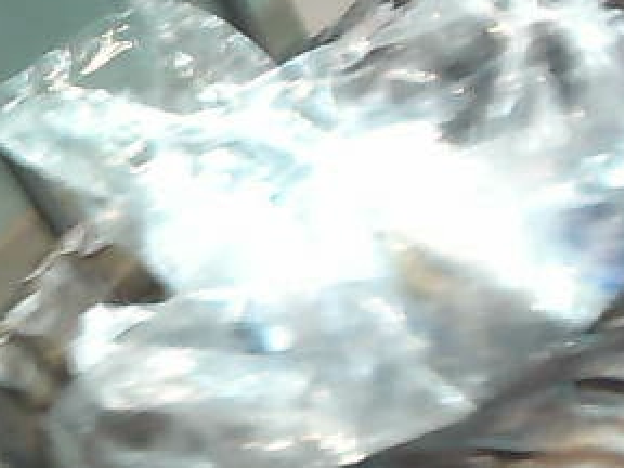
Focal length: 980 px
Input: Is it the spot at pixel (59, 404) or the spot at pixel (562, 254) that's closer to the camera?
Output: The spot at pixel (562, 254)
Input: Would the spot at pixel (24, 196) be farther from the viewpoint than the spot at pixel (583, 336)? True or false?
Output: True
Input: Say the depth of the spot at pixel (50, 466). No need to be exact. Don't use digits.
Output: Twenty-three centimetres
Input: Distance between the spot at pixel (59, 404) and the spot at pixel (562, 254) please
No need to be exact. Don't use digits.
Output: Twelve centimetres
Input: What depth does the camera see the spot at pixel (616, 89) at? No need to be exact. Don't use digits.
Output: Fifteen centimetres
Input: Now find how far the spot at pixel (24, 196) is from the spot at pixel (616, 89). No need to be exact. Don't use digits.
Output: Three hundred ten centimetres
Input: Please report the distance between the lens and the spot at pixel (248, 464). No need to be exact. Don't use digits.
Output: Twenty centimetres
